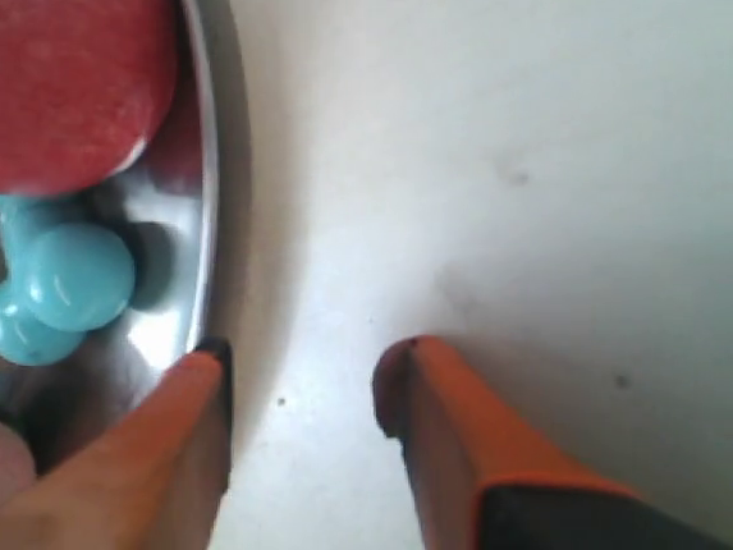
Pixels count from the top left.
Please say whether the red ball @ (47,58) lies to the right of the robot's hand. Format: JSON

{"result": false}

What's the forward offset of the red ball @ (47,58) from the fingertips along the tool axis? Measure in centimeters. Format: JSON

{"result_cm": 4.0}

